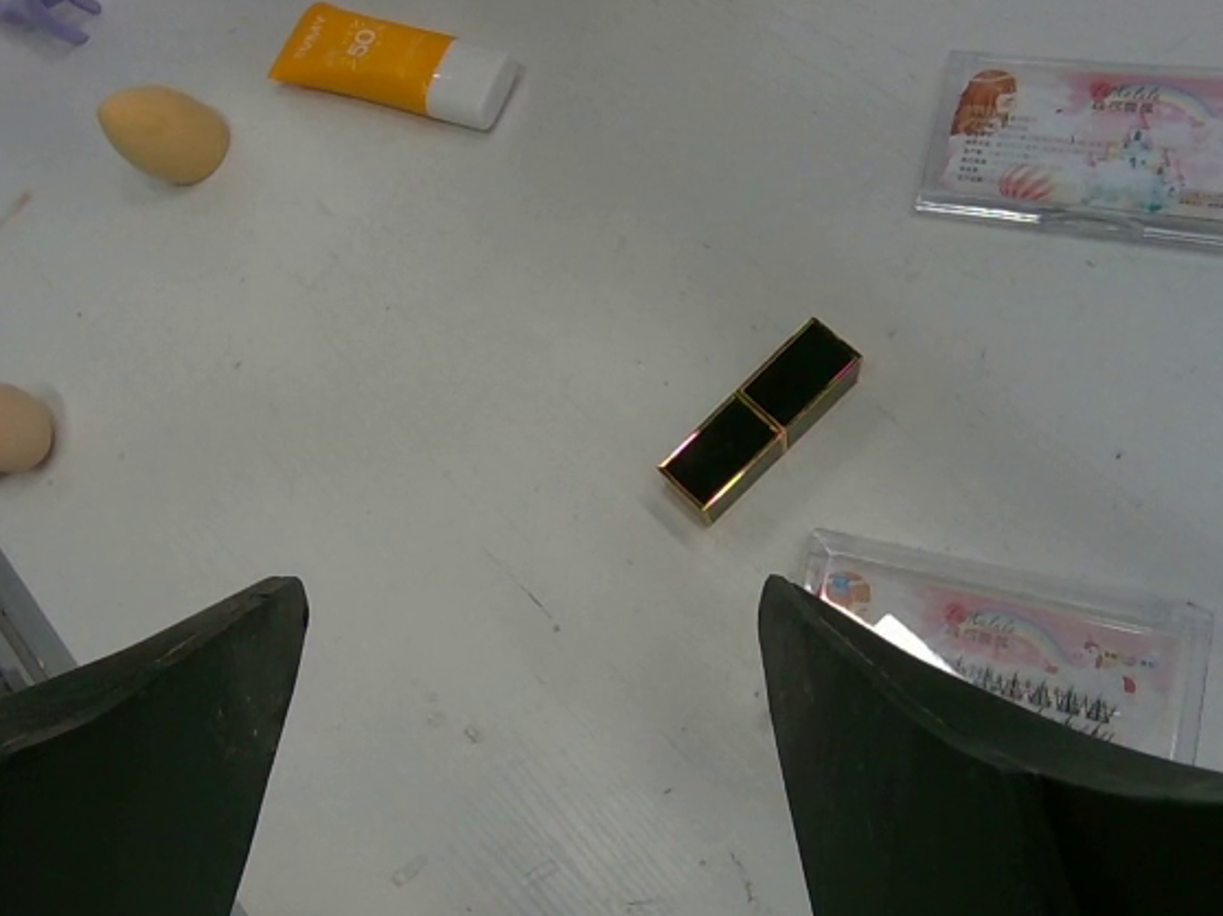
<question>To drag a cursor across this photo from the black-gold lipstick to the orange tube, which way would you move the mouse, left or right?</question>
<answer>left</answer>
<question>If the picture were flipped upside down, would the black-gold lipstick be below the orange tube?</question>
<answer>no</answer>
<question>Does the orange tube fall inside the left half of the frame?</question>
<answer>yes</answer>
